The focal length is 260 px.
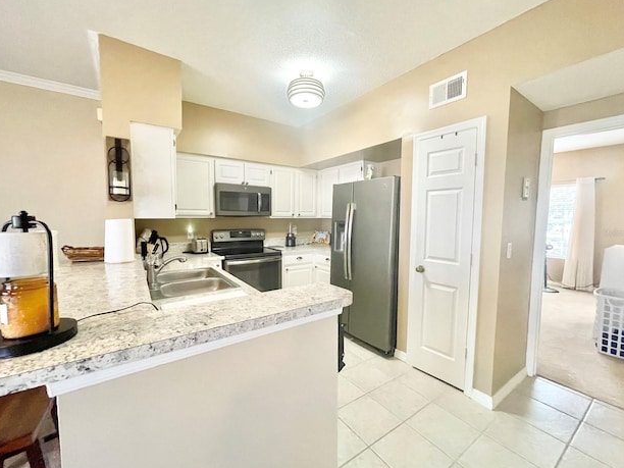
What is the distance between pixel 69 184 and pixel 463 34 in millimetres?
3782

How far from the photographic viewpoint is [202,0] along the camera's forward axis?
157cm

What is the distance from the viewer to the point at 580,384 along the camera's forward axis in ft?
6.96

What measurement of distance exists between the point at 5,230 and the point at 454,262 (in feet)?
7.90

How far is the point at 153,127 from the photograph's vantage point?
215 centimetres

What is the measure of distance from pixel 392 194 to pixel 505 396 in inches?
73.1

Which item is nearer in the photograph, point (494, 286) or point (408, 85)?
point (494, 286)

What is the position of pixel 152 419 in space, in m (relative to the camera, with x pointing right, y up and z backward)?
(-0.42, -0.49, -0.69)

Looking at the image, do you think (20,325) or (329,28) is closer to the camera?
(20,325)

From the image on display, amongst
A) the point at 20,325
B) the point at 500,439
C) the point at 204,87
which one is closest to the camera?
the point at 20,325

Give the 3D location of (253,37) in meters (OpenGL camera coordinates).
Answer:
(-0.43, 1.44, -1.88)

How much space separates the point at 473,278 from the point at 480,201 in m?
0.59

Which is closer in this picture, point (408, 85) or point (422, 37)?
point (422, 37)

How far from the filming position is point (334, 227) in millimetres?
3043

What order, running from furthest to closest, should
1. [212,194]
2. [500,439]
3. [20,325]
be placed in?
[212,194] → [500,439] → [20,325]

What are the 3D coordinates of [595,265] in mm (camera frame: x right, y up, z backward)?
(5068, -564, -4526)

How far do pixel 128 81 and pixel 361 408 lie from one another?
3.05 meters

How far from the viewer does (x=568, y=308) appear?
3847mm

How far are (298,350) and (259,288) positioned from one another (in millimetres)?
2532

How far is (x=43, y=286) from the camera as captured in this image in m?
0.62

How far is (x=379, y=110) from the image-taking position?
261 centimetres

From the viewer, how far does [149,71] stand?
207cm

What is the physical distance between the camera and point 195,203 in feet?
10.3
